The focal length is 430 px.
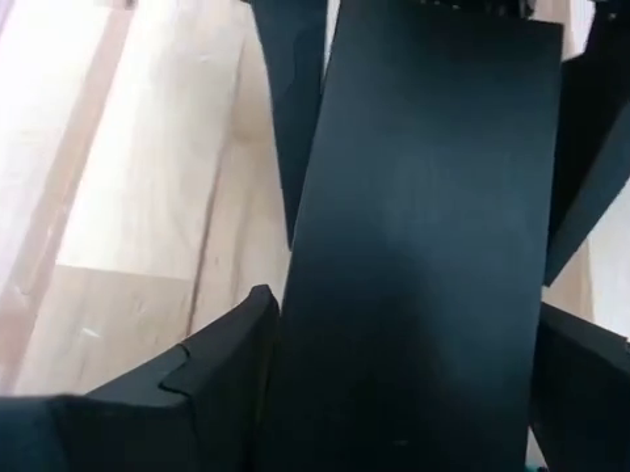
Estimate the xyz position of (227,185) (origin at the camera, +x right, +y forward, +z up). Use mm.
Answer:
(-29, 147, 17)

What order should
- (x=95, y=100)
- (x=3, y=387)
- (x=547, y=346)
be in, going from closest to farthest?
1. (x=547, y=346)
2. (x=3, y=387)
3. (x=95, y=100)

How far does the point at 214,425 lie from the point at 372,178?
0.177 feet

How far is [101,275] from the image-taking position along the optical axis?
136 mm

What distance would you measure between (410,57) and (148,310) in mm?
102

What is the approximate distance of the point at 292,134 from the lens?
10.9cm

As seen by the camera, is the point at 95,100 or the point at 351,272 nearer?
the point at 351,272

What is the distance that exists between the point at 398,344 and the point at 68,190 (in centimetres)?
12.0

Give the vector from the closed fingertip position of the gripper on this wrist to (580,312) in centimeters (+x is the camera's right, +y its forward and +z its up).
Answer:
(7.0, 3.0, -0.7)

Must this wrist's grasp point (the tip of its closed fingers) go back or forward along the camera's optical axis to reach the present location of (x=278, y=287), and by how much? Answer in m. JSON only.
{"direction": "forward", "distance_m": 0.029}

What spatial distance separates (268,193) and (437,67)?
7.4 centimetres

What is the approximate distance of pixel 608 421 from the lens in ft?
0.205

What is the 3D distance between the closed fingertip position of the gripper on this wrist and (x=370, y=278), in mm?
27

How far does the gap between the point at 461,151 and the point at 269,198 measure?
75mm

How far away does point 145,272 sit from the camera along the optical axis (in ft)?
0.449

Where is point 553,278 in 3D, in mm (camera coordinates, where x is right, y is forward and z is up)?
(63, 107, -11)

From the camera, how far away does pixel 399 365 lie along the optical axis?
0.265 feet

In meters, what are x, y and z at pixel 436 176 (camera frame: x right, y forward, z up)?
(0.025, 0.087, 0.012)

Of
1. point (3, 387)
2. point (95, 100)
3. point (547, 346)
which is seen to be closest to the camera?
point (547, 346)

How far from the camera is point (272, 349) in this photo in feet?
0.280

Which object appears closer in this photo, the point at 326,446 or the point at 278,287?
the point at 326,446

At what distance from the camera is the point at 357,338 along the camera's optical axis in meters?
0.083

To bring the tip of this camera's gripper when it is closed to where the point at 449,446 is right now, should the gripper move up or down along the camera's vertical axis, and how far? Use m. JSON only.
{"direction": "down", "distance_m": 0.021}

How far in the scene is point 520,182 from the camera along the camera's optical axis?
0.278ft

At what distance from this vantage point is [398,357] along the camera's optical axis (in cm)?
8.1

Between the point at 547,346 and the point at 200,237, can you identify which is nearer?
the point at 547,346

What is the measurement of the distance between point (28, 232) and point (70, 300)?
1.05 inches
